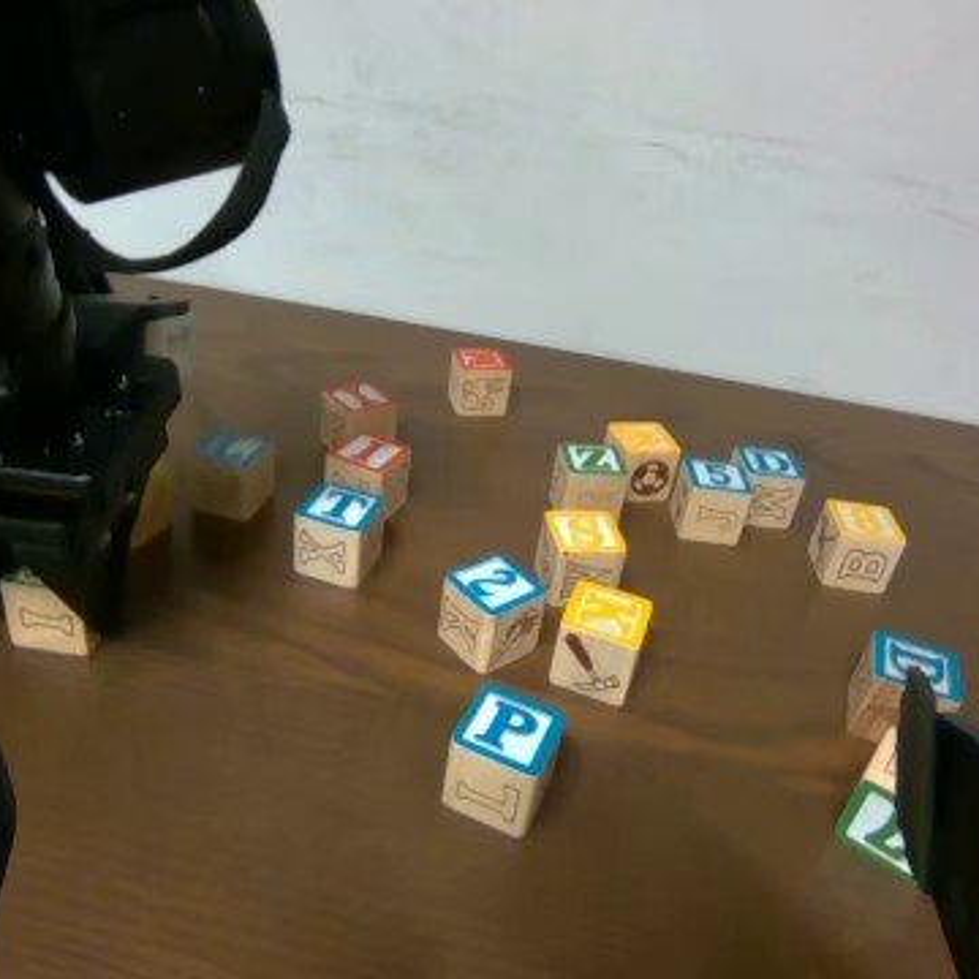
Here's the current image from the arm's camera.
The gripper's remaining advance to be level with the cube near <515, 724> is 15 cm.
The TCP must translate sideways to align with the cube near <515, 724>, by 2 cm right.
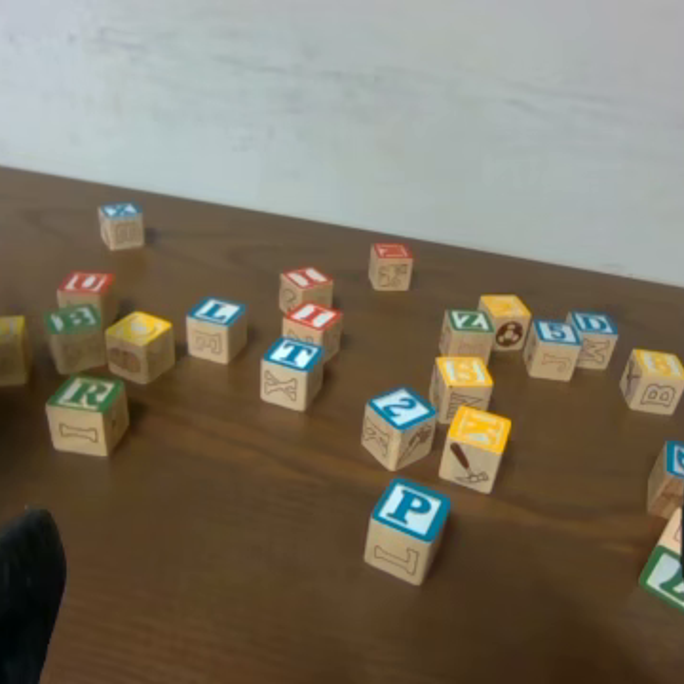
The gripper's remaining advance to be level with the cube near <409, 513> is 15 cm.
